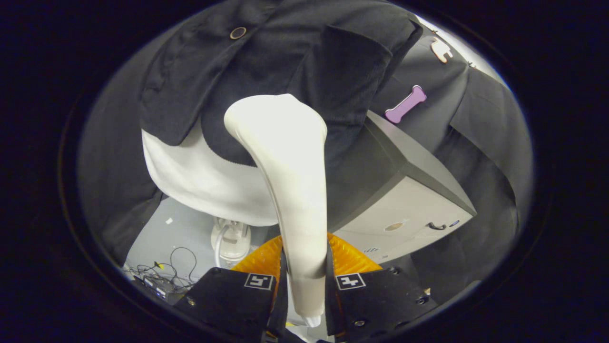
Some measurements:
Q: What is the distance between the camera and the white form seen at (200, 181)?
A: approximately 21.3 centimeters
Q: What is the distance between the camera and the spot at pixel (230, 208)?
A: approximately 25.9 centimeters
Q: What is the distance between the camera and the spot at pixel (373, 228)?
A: approximately 23.1 centimeters
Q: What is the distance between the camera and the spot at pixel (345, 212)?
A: approximately 21.0 centimeters
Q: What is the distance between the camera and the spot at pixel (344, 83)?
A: approximately 14.4 centimeters
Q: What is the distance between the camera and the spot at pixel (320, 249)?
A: approximately 10.3 centimeters
